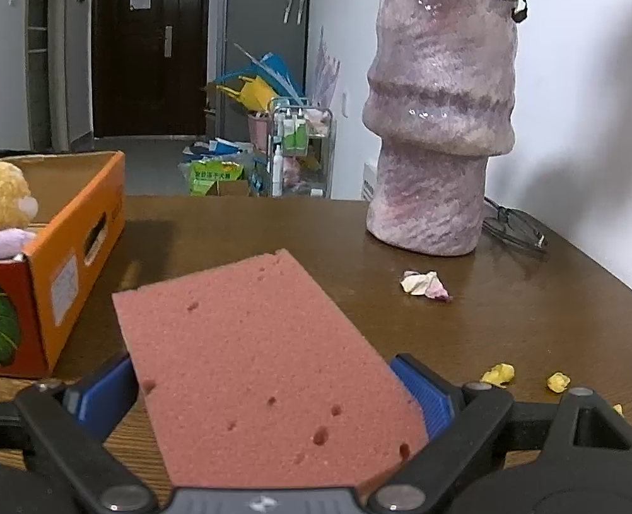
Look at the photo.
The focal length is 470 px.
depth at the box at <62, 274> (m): 0.228
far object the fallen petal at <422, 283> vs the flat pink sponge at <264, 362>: fallen petal
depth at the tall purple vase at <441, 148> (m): 0.353
